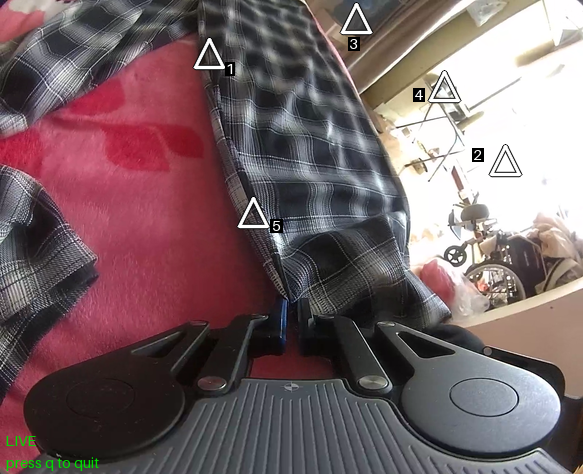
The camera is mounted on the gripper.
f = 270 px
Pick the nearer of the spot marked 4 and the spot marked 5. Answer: spot marked 5
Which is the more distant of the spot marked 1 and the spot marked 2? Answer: spot marked 2
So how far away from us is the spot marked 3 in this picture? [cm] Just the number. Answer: 114.6
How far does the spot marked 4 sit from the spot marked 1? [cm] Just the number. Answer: 187.4
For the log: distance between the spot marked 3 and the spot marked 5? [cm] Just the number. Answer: 163.1
